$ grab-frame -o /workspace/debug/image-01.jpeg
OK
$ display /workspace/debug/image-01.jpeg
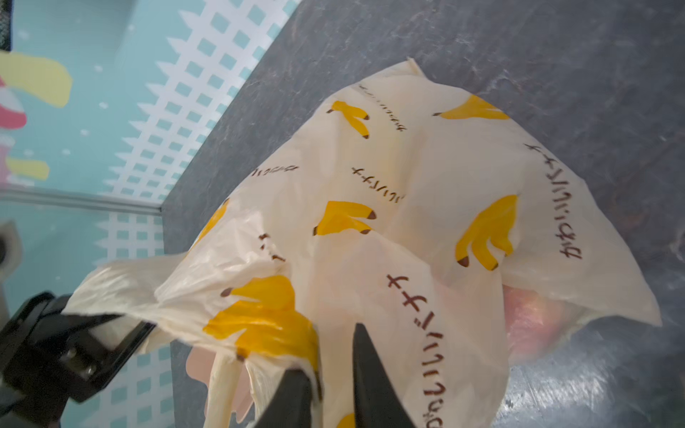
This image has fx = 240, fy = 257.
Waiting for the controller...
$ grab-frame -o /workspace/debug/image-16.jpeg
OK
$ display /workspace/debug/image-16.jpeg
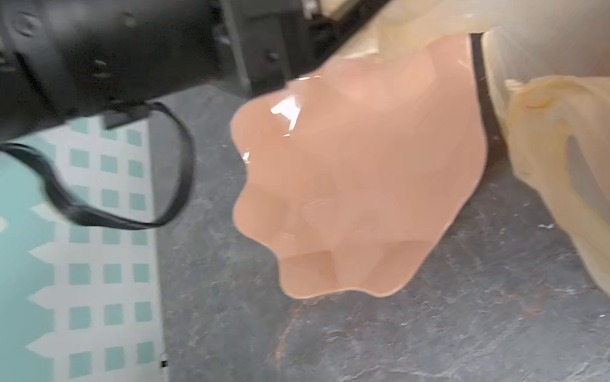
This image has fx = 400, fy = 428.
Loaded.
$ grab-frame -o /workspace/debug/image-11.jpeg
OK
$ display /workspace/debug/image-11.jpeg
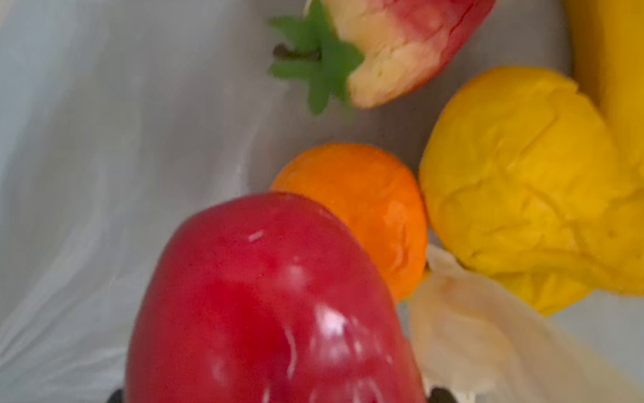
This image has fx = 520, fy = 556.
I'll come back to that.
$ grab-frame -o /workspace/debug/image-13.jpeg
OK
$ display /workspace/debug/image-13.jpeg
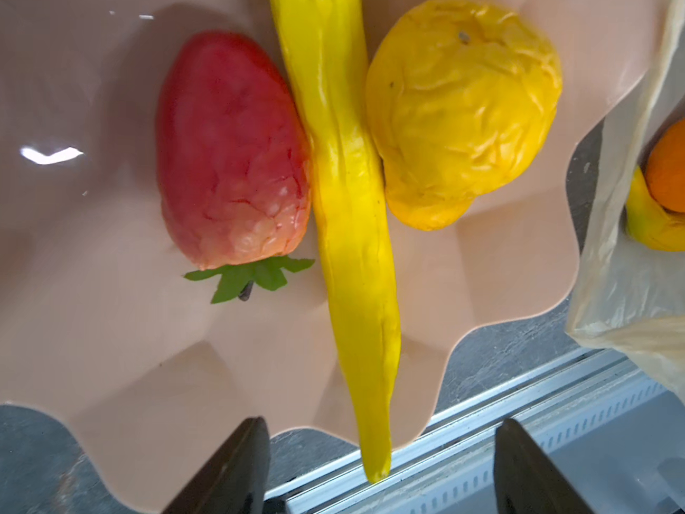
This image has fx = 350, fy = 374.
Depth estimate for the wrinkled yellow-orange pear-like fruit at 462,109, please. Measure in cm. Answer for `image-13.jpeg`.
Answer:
Approximately 9.5 cm.
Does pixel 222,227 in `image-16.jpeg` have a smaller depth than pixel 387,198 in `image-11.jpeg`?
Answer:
No.
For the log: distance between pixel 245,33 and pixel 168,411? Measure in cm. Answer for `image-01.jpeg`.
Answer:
Approximately 92.2 cm.
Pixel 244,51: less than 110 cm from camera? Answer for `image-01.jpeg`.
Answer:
Yes.
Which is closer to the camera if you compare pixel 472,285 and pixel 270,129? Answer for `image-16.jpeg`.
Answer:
Pixel 472,285.
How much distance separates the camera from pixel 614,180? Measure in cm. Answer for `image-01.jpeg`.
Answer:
Approximately 20.0 cm.
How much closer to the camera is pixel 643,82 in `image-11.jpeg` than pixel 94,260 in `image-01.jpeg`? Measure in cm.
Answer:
50.2 cm.
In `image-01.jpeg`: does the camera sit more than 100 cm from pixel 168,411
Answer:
No.
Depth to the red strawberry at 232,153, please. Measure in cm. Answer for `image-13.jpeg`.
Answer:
Approximately 11.7 cm.
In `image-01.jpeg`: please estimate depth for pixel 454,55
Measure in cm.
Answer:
Approximately 29.2 cm.
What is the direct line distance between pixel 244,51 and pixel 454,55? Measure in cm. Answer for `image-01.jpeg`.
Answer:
Approximately 48.8 cm.
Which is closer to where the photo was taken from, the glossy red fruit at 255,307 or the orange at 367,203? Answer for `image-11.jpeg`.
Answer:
The glossy red fruit.
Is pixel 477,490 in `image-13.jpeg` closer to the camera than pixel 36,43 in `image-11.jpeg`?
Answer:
No.
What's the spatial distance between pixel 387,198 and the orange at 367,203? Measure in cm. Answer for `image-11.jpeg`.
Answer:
Approximately 0.7 cm.
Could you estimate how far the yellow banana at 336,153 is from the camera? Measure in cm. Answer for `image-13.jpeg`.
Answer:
Approximately 13.2 cm.
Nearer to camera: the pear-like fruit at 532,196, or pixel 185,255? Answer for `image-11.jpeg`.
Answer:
Pixel 185,255.
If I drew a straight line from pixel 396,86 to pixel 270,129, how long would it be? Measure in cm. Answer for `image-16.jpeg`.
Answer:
Approximately 13.4 cm.
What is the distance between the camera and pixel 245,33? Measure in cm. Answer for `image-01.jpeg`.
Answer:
Approximately 54.1 cm.
